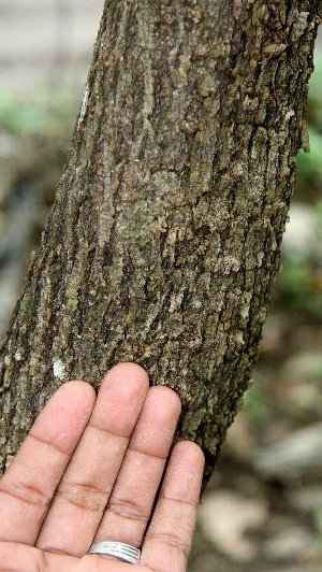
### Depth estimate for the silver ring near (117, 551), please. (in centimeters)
31.2

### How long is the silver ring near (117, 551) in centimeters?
2.0

